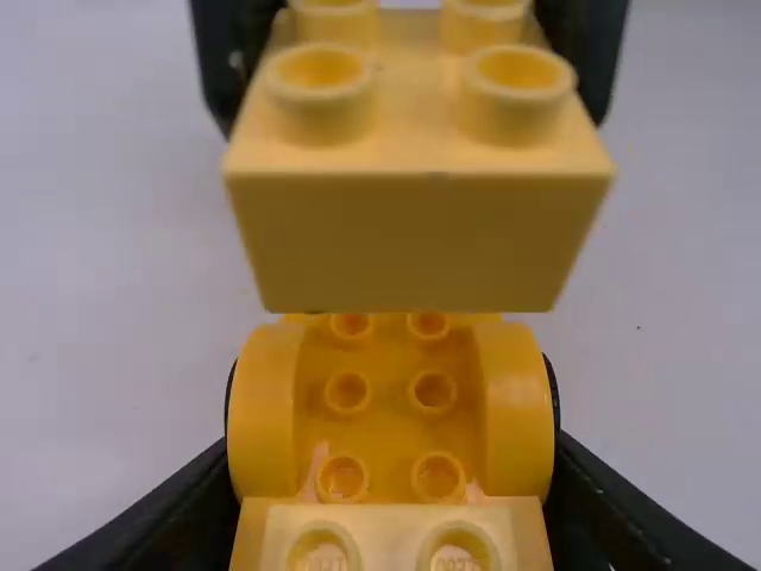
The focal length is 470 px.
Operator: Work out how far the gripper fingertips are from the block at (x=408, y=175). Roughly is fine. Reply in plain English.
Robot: Straight-line range from the fingertips to the block at (x=408, y=175): 7 centimetres.
